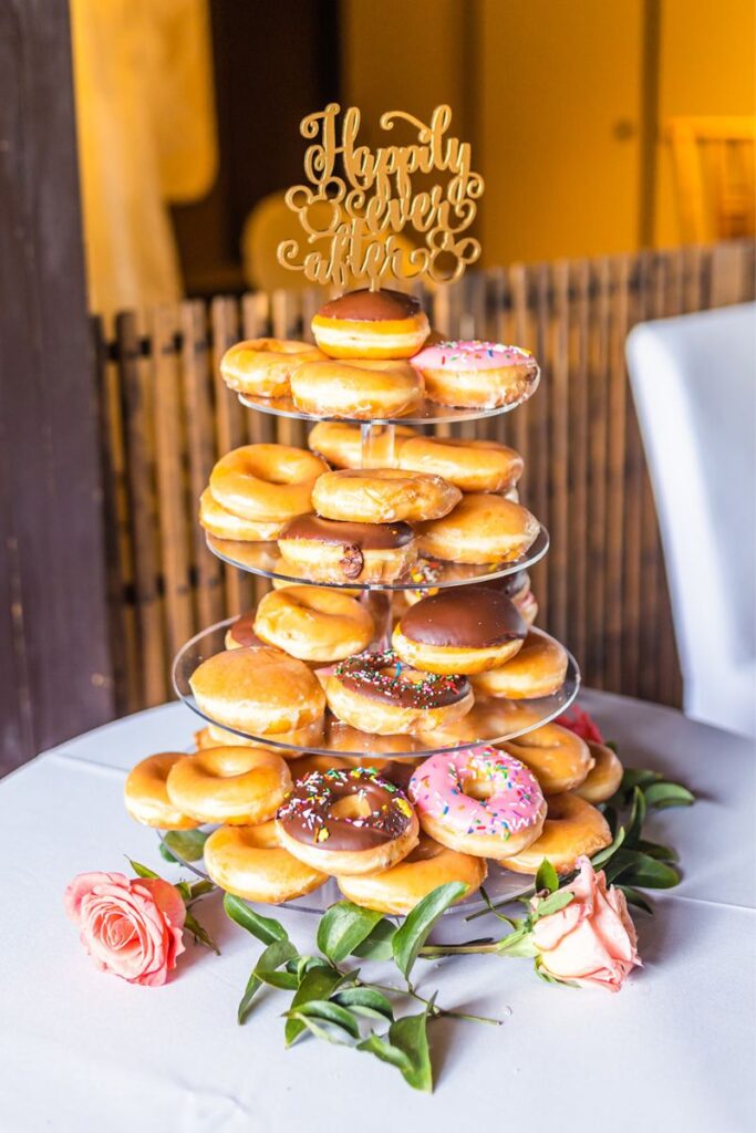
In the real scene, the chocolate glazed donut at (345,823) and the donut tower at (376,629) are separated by nineteen centimetres, point to point.
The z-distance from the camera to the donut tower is one hundred thirty-eight centimetres.
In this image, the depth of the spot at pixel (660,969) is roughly one hundred twenty-five centimetres.
